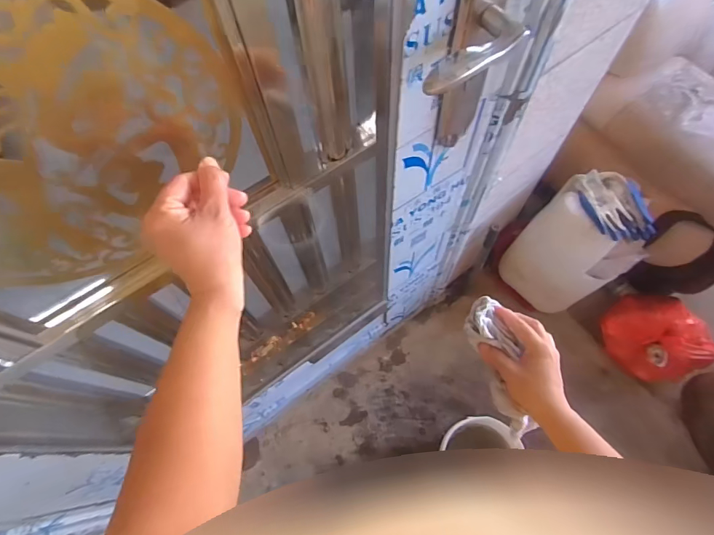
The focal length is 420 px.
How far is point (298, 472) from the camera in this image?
1.231m

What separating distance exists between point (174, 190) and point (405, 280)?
74.4cm

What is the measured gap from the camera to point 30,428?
20.72 inches

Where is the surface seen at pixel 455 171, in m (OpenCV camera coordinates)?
(0.166, -0.162, 0.699)

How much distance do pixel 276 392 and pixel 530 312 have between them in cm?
87.8

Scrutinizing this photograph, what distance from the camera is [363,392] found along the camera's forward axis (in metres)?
1.308

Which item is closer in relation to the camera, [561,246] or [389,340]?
[561,246]

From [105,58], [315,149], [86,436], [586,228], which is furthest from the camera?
[586,228]

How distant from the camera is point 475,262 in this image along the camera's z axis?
49.37 inches

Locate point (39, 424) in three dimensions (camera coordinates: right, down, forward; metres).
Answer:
(-0.399, 0.199, 0.537)

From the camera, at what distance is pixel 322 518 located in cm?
117.7

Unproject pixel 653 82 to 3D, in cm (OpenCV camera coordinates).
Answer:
(82.5, -51.3, 114.1)

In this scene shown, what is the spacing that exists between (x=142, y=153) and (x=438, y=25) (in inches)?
11.63

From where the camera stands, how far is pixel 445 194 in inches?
29.41

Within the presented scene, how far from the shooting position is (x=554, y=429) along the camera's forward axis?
466 millimetres

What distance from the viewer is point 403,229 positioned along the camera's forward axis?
29.79 inches

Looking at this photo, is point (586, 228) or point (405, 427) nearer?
point (586, 228)

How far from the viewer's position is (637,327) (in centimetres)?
125.6

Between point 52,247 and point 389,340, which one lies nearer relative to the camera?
point 52,247

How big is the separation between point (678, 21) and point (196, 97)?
4.424 feet

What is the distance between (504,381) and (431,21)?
40.1cm

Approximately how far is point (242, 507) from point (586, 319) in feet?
4.032

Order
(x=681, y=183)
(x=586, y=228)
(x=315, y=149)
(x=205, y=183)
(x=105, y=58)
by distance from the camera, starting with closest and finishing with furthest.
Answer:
1. (x=105, y=58)
2. (x=205, y=183)
3. (x=315, y=149)
4. (x=586, y=228)
5. (x=681, y=183)
